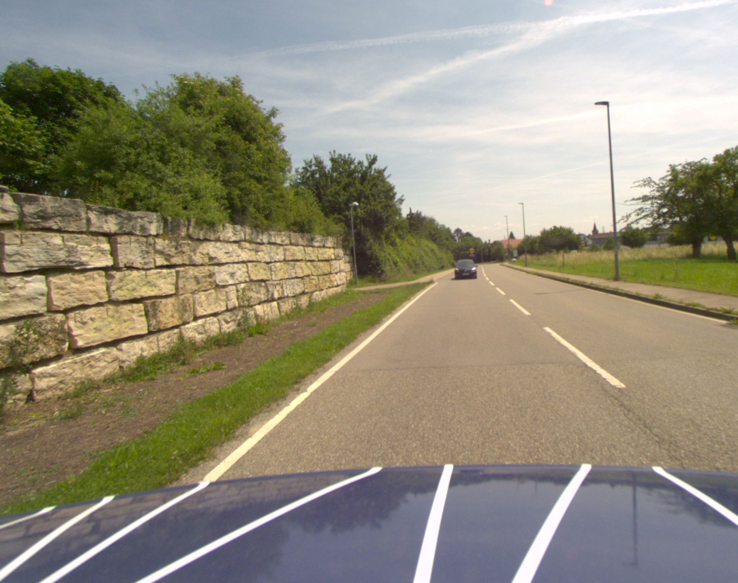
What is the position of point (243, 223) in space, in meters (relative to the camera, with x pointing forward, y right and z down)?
(11.45, -3.13, -1.82)

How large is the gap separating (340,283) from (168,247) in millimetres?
10040

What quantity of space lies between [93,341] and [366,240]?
20.8 metres

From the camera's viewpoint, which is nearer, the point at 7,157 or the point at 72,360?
the point at 72,360

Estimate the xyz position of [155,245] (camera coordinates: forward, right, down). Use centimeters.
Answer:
(783, -353, -83)

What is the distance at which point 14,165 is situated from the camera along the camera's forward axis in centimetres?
1017

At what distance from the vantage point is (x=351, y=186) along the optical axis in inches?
1075

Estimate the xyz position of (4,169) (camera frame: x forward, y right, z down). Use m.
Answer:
(10.17, -7.49, -2.64)

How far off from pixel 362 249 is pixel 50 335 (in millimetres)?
21128

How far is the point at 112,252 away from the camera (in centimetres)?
690

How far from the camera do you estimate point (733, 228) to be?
21338mm

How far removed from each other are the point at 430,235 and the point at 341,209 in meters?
45.1

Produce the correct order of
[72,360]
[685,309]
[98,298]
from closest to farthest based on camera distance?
1. [72,360]
2. [98,298]
3. [685,309]

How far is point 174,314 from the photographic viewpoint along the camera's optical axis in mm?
8139

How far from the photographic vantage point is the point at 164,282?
26.1 feet

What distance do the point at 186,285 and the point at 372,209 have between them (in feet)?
61.4

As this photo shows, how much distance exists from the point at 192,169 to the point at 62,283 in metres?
4.31

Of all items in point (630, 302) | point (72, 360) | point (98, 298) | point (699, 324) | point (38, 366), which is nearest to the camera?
point (38, 366)

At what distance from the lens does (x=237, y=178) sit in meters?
11.1

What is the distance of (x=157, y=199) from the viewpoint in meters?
8.33

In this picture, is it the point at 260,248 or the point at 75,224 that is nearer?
the point at 75,224

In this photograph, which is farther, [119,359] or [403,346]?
[403,346]

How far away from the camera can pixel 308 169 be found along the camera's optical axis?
28.2 m
